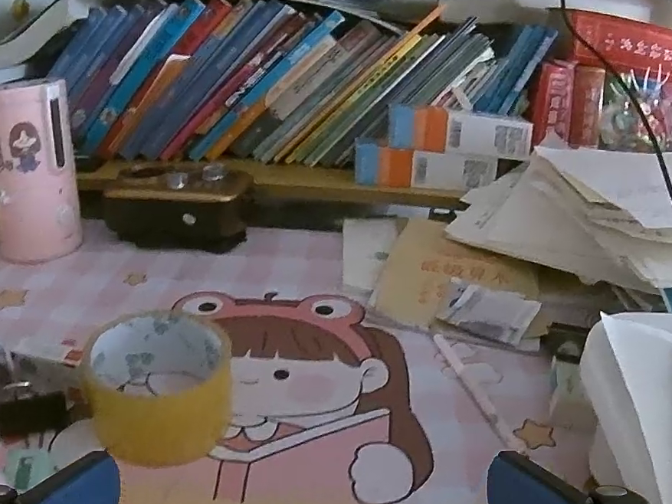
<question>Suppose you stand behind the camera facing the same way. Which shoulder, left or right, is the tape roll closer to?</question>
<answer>Left.</answer>
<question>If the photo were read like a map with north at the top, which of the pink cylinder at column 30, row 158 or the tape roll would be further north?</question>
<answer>The pink cylinder.</answer>
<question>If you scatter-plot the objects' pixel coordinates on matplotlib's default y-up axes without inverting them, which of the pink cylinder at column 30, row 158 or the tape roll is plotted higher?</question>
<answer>The tape roll.</answer>
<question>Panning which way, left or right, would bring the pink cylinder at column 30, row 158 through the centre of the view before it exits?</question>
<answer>Left.</answer>
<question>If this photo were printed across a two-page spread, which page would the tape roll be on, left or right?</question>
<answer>Left.</answer>
